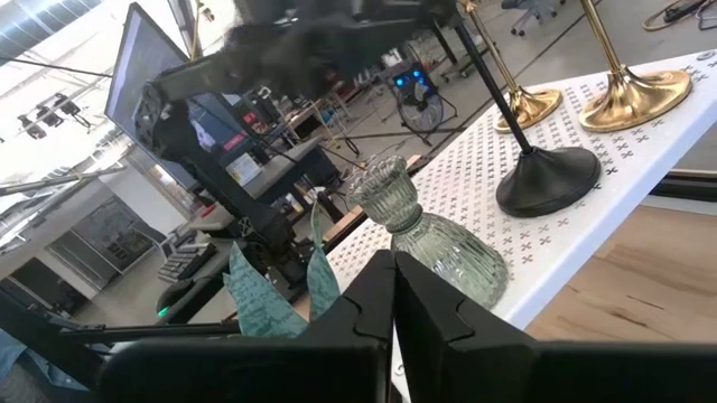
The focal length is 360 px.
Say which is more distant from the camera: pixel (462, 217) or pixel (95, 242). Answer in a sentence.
Pixel (95, 242) is further away.

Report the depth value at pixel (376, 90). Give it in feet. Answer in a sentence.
The depth is 16.9ft.

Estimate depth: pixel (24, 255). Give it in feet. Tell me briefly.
12.7ft from the camera.

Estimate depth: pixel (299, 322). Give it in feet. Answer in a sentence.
Its depth is about 0.9ft.

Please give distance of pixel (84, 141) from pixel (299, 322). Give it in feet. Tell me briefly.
roughly 15.4ft

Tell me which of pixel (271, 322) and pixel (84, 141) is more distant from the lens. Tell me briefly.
Pixel (84, 141).

